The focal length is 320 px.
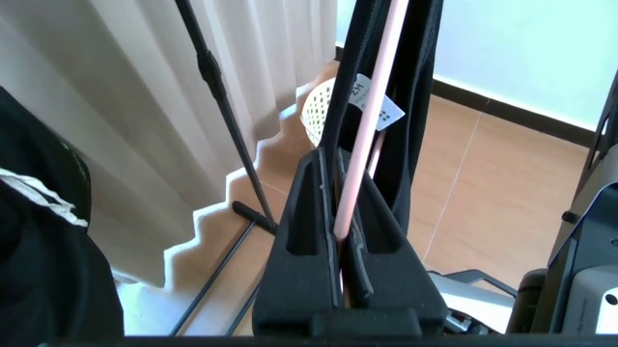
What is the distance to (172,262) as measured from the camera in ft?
3.92

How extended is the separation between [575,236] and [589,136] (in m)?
1.36

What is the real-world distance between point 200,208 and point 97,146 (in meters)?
0.60

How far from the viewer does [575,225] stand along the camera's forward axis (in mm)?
301

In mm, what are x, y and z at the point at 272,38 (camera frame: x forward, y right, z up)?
(1105, -114, 473)

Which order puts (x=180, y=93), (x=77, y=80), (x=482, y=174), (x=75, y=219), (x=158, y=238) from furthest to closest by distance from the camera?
(x=482, y=174)
(x=158, y=238)
(x=180, y=93)
(x=77, y=80)
(x=75, y=219)

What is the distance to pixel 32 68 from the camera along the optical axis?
54.1cm

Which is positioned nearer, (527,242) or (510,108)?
(527,242)

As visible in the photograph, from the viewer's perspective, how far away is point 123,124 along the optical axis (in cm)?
76.7

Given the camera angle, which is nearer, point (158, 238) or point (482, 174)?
point (158, 238)

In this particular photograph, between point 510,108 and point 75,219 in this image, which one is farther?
point 510,108

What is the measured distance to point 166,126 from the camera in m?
0.84

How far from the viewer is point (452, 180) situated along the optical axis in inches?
51.30

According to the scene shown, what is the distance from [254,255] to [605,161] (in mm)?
1056

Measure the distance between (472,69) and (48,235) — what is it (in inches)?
58.69

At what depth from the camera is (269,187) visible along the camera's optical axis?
133.4 centimetres

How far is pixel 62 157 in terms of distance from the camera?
1.625 ft

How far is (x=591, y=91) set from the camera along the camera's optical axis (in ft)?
3.79

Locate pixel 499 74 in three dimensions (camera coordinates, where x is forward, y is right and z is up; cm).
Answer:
(128.7, 79.8, 40.4)

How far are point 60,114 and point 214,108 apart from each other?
472 millimetres

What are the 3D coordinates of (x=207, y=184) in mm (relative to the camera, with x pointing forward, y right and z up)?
(1141, -354, -42)

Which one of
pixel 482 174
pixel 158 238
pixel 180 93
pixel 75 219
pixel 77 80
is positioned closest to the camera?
pixel 75 219

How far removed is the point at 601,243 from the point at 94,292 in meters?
0.57
